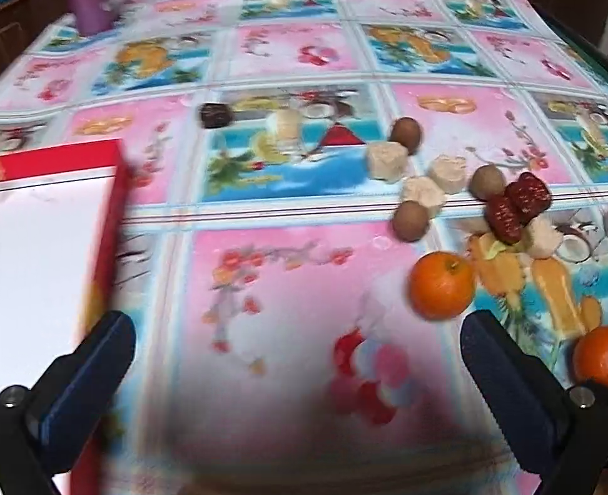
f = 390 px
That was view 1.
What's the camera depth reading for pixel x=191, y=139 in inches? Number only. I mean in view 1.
10.3
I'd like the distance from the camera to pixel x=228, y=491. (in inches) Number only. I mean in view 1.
5.2
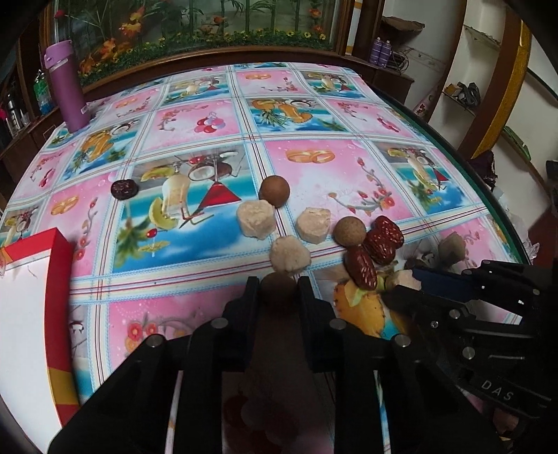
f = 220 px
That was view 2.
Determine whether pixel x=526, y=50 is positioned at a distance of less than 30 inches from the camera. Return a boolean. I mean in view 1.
true
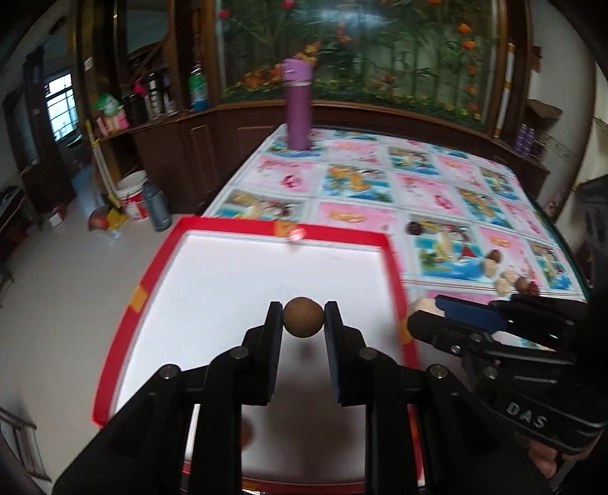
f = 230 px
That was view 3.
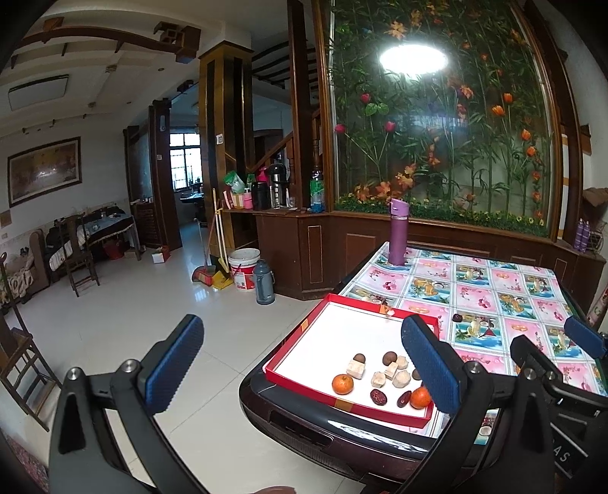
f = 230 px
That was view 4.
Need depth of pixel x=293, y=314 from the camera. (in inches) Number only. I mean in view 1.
7.2
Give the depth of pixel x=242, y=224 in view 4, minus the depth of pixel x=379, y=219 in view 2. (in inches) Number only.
84.9
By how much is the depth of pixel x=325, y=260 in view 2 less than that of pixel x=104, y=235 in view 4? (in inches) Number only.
89.0
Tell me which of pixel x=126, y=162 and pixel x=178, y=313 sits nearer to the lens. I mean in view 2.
pixel x=178, y=313
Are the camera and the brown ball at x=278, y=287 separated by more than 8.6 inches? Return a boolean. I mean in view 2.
false
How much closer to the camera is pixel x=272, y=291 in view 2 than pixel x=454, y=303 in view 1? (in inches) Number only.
2.1
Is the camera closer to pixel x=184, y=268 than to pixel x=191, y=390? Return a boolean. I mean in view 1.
false
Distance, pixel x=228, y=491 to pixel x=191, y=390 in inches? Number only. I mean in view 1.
1.9
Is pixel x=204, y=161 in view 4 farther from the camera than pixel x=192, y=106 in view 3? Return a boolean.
true
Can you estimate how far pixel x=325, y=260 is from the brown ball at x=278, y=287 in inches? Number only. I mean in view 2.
1.9
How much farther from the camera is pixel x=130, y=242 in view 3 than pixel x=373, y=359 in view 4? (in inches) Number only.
39.2
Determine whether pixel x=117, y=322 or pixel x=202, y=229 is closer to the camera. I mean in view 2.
pixel x=117, y=322
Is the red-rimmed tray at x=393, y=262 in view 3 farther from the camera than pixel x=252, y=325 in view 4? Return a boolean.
false
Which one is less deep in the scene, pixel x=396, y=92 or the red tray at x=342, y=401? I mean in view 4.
red tray at x=342, y=401
